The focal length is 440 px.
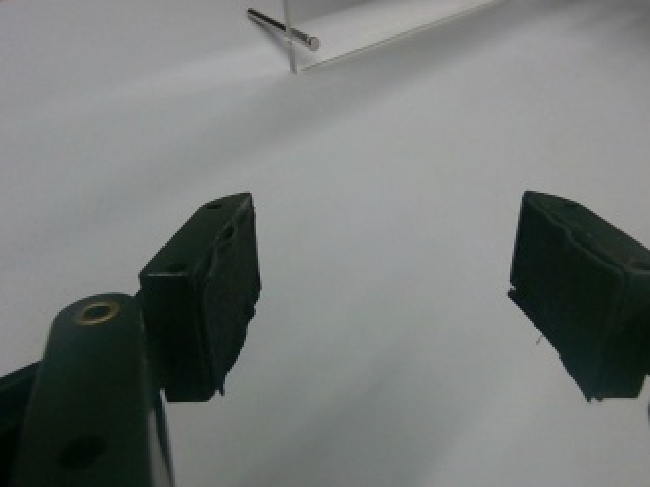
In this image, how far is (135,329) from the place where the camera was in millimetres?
70

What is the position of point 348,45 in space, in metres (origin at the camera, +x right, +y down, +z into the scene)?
(0.017, -0.137, 0.304)

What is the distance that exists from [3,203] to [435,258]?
19.1cm

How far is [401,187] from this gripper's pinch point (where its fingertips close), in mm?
127

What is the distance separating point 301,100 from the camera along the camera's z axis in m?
0.263

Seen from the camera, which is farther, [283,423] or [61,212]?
[61,212]

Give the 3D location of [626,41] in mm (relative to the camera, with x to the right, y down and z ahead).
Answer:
(265, -178, 366)

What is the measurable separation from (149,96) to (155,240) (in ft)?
0.331

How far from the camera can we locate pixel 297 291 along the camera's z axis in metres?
0.186

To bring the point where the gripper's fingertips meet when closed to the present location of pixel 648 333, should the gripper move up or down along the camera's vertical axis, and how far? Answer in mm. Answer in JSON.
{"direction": "down", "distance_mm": 20}

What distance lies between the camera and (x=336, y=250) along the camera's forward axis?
20.1 centimetres

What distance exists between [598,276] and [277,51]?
0.870ft

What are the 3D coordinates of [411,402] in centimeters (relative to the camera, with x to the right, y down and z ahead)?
(3.2, 6.0, 16.3)

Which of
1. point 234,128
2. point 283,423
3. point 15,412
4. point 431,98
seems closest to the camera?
point 15,412

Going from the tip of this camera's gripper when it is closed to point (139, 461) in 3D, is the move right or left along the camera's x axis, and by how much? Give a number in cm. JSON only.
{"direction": "left", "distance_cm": 3.3}

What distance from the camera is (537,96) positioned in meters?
0.297

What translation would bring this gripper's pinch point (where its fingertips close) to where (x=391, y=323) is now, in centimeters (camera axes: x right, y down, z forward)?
(1.5, 3.8, 7.5)

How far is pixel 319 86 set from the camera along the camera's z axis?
10.77 inches

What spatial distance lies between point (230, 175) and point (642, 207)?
0.231 metres

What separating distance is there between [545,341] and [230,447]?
0.438 feet

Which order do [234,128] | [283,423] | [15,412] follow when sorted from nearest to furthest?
[15,412], [283,423], [234,128]

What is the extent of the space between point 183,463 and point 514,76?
31.2cm

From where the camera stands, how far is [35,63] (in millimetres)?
257

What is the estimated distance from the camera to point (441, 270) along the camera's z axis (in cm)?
20.0

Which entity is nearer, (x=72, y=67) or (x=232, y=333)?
(x=232, y=333)

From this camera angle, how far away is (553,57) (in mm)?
332

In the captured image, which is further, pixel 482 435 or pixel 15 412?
pixel 482 435
